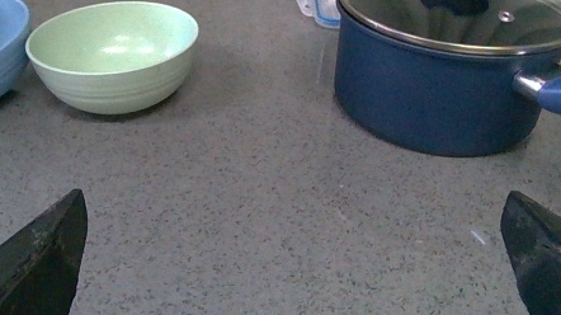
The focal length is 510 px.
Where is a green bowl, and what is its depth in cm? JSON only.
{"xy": [117, 57], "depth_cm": 46.2}
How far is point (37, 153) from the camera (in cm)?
36.3
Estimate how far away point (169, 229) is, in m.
0.300
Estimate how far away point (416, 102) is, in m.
0.342
